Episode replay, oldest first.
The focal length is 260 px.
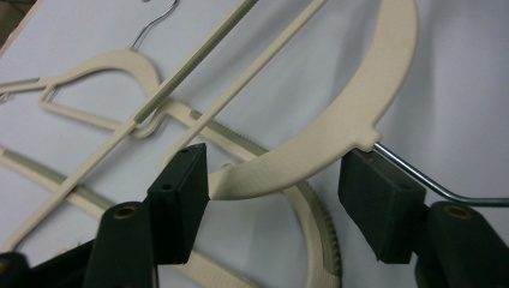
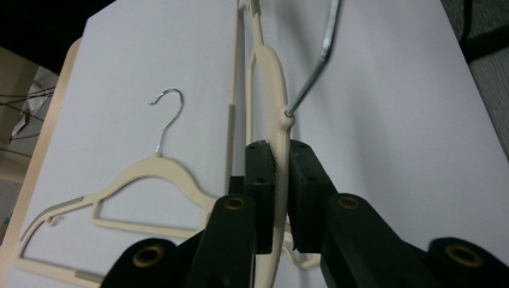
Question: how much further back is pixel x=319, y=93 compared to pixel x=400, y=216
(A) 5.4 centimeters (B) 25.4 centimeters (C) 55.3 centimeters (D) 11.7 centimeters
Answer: A

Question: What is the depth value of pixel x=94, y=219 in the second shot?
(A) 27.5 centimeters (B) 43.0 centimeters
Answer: A

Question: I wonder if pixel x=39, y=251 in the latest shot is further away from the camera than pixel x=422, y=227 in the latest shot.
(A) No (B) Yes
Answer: B

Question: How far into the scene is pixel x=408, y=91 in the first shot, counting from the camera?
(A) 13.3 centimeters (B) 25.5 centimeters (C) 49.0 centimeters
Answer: A

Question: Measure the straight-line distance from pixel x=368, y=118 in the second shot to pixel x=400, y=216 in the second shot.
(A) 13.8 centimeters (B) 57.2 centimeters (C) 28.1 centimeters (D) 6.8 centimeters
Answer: D

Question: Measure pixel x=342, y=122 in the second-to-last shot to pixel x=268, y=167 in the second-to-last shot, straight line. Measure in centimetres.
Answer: 3.2 centimeters.

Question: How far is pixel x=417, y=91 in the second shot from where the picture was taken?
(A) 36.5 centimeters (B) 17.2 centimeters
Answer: B

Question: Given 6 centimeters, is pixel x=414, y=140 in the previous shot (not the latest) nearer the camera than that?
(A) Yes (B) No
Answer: B

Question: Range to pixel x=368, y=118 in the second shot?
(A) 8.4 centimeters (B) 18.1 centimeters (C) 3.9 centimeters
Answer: B

